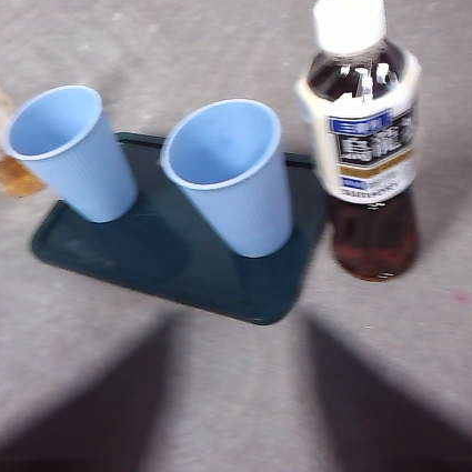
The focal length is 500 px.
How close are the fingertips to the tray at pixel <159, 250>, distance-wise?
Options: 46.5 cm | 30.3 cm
30.3 cm

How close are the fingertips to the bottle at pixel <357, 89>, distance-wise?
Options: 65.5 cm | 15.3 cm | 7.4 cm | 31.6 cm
15.3 cm

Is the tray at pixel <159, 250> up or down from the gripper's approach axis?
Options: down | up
down

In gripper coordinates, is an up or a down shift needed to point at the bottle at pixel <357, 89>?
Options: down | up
up

